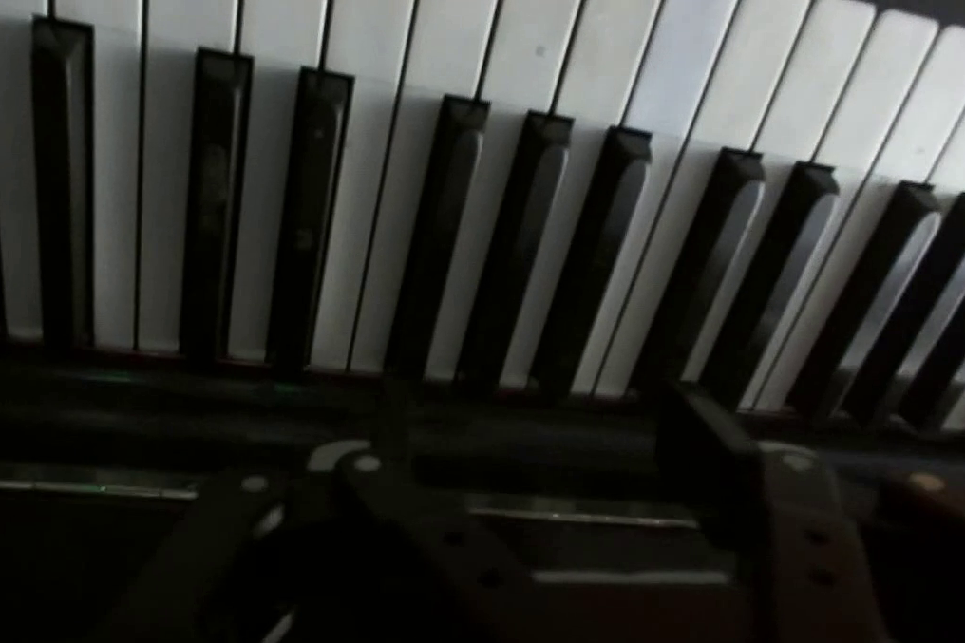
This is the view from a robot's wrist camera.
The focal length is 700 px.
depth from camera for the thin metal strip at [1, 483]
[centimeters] 19 centimeters.
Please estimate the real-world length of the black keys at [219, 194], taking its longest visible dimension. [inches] 4 inches.
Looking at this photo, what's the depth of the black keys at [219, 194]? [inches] 8 inches.
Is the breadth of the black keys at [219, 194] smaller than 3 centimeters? Yes.
